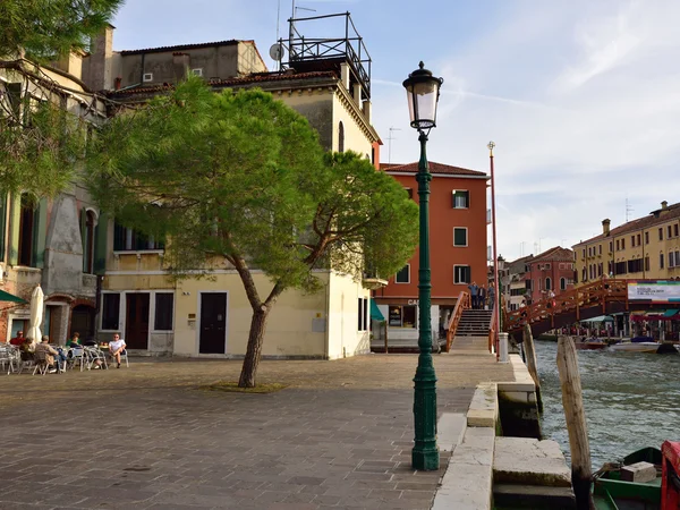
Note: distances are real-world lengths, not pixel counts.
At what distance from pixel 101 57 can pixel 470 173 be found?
20847 millimetres

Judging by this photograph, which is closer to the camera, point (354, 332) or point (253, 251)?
point (253, 251)

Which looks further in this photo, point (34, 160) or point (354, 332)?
point (354, 332)

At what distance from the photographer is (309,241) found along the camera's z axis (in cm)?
1383

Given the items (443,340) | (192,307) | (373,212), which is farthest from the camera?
(443,340)

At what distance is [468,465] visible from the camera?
5766mm

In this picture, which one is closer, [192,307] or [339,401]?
[339,401]

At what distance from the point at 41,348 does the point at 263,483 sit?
1091cm

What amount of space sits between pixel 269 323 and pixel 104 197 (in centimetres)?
991

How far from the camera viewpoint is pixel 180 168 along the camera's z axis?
10.5 meters

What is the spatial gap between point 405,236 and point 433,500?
8.52 meters

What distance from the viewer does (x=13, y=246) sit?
17.8 meters

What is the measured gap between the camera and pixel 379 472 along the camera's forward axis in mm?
5645

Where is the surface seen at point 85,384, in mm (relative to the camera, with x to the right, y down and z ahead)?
(-5145, 2624, 12508)

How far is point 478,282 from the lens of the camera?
3534 cm

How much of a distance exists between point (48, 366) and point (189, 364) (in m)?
4.26

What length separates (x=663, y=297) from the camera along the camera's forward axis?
30875 mm

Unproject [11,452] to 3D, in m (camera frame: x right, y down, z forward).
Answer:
(-3.38, 2.04, 6.37)

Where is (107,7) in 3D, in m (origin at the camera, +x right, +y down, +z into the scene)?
(-2.49, -2.65, 6.62)

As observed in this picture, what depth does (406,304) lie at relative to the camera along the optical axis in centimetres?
3534

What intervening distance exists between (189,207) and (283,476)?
22.4 ft

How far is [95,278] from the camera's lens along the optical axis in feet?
70.9

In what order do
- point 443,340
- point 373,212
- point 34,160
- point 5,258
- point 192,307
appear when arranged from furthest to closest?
point 443,340, point 192,307, point 5,258, point 373,212, point 34,160
